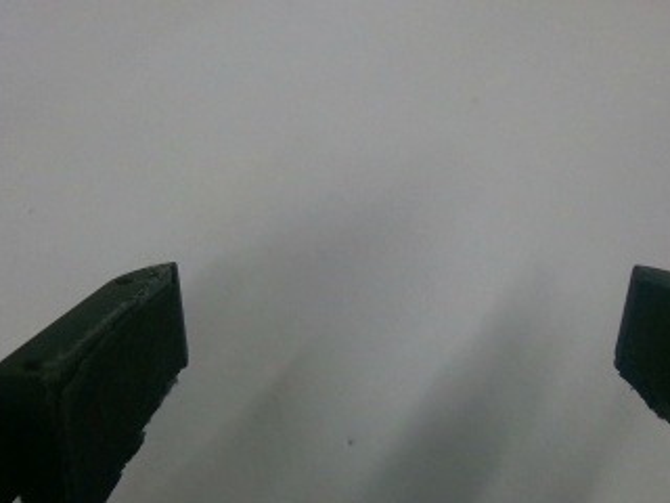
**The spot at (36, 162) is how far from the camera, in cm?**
~17.3 cm

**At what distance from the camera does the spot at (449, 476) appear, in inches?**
~4.7 in

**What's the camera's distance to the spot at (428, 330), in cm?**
~13.8 cm

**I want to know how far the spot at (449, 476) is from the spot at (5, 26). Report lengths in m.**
~0.255 m

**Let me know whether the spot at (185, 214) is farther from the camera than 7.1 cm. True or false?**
True

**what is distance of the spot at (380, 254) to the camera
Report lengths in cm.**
~15.0 cm

